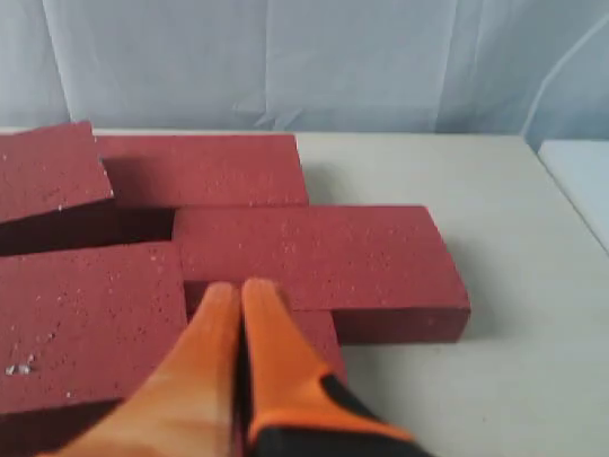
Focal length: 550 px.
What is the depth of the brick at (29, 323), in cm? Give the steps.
Real size ≈ 12.3 cm
Edge pixels: (23, 256), (42, 448)
Size in the image = √((42 − 23)² + (448 − 256)²) = 193 px
Depth = focal length × real size / size in the image = 550 × 12.3 / 193 = 35.1 cm
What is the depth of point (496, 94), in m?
0.685
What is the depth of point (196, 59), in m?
0.654
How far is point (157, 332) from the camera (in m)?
0.346
